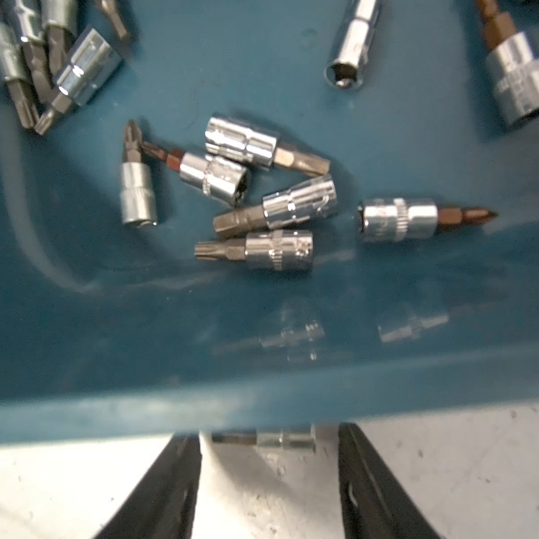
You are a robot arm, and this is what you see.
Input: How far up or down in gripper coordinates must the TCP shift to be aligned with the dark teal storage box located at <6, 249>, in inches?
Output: up 1.9 in
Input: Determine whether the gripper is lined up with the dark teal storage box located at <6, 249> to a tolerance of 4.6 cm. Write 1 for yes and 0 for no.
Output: 0
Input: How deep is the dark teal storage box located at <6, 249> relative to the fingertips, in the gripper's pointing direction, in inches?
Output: 1.1 in
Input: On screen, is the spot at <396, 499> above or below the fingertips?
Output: below
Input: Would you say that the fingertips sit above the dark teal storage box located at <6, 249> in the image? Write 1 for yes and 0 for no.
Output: 0
